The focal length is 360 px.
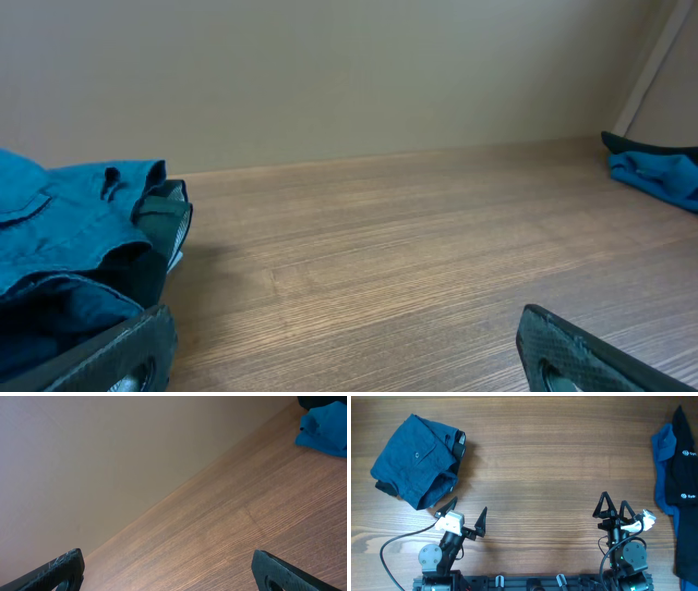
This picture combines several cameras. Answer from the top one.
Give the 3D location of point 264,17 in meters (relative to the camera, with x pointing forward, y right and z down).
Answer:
(0.510, -0.123, -0.260)

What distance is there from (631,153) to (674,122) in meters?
0.278

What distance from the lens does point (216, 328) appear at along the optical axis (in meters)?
0.308

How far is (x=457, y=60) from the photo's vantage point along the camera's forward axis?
2.163 ft

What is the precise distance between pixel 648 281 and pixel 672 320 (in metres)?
0.059

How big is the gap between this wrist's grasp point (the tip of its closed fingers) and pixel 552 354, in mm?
50

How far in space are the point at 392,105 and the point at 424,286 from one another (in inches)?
15.27

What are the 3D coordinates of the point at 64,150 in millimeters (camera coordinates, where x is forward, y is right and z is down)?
(499, -406, -66)

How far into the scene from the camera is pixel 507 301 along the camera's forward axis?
0.361 m

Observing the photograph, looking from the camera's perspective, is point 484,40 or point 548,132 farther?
point 548,132

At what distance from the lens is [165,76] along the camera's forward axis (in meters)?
0.501

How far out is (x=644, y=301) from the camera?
0.373 metres

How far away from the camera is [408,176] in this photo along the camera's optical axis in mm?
617

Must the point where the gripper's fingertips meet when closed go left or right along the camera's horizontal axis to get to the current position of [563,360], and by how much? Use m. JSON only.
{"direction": "right", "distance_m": 0.047}

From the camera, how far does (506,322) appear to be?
1.097 feet

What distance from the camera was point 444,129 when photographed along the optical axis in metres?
0.725

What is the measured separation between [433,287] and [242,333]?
194 millimetres

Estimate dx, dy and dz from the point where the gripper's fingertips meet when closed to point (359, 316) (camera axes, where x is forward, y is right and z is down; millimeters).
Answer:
(236, 10, 78)

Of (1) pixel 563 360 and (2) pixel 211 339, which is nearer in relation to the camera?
(1) pixel 563 360

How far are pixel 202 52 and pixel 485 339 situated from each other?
0.509 metres

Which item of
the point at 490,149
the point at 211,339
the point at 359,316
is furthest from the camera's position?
the point at 490,149

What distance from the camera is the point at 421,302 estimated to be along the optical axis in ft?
1.156

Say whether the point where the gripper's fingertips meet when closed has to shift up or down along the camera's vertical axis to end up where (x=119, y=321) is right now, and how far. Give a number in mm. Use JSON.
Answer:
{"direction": "down", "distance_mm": 39}

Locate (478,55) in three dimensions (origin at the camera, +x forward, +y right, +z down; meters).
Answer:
(0.670, 0.245, -0.268)

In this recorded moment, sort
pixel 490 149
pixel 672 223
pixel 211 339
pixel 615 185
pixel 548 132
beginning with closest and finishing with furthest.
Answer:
pixel 211 339
pixel 672 223
pixel 615 185
pixel 490 149
pixel 548 132

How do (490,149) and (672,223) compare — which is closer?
(672,223)

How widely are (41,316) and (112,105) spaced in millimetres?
396
